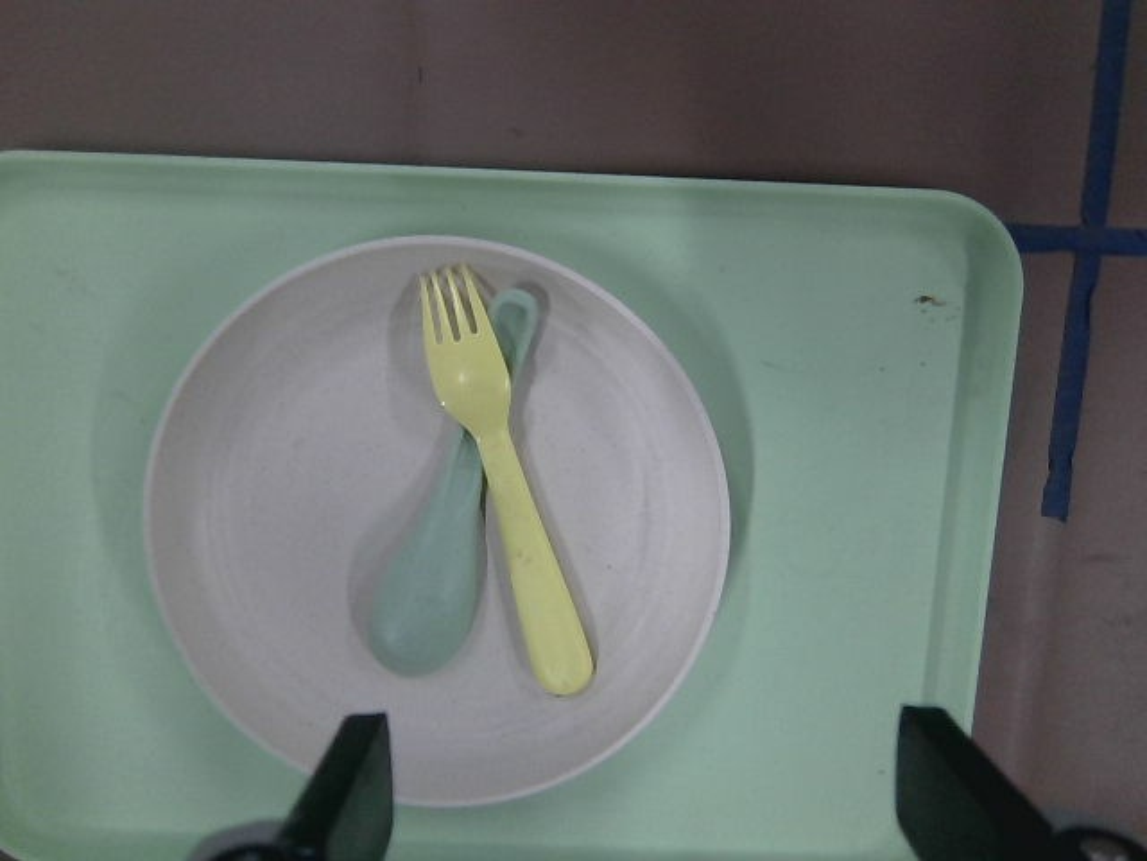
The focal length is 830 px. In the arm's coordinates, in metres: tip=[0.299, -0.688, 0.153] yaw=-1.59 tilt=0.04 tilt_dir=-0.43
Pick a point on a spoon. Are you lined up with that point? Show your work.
Spoon: pixel (423, 605)
Spot straight below the gripper: (604, 553)
Error right in the image ≈ -0.068 m
Error up in the image ≈ -0.016 m
Image right, in the arm's axes = (cos(yaw), sin(yaw)) = (cos(-1.59), sin(-1.59)) = (-0.019, -1.000)
Image up, in the arm's axes = (-sin(yaw), cos(yaw)) = (1.000, -0.019)
Move = error right × image right + error up × image up = -0.068 × (-0.019, -1.000) + (-0.016) × (1.000, -0.019) = (-0.015, 0.068) m
Goal = tip + move = (0.299, -0.688) + (-0.015, 0.068) = (0.284, -0.620) m
Length of the move = √((-0.015)² + 0.068²) = 0.070 m
Lined up (within 0.02 m)? 0.070 ≥ 0.02, so no
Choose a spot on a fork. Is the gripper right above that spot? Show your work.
Fork: pixel (463, 357)
Spot straight below the gripper: (604, 553)
Error right in the image ≈ -0.047 m
Error up in the image ≈ 0.074 m
Image right, in the arm's axes = (cos(yaw), sin(yaw)) = (cos(-1.59), sin(-1.59)) = (-0.019, -1.000)
Image up, in the arm's axes = (-sin(yaw), cos(yaw)) = (1.000, -0.019)
Move = error right × image right + error up × image up = -0.047 × (-0.019, -1.000) + 0.074 × (1.000, -0.019) = (0.075, 0.046) m
Goal = tip + move = (0.299, -0.688) + (0.075, 0.046) = (0.374, -0.642) m
Length of the move = √(0.075² + 0.046²) = 0.088 m
Lined up (within 0.02 m)? 0.088 ≥ 0.02, so no
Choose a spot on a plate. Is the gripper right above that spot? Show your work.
Plate: pixel (300, 438)
Spot straight below the gripper: (604, 553)
Error right in the image ≈ -0.110 m
Error up in the image ≈ 0.047 m
Image right, in the arm's axes = (cos(yaw), sin(yaw)) = (cos(-1.59), sin(-1.59)) = (-0.019, -1.000)
Image up, in the arm's axes = (-sin(yaw), cos(yaw)) = (1.000, -0.019)
Move = error right × image right + error up × image up = -0.110 × (-0.019, -1.000) + 0.047 × (1.000, -0.019) = (0.049, 0.109) m
Goal = tip + move = (0.299, -0.688) + (0.049, 0.109) = (0.348, -0.579) m
Length of the move = √(0.049² + 0.109²) = 0.120 m
Lined up (within 0.02 m)? 0.120 ≥ 0.02, so no
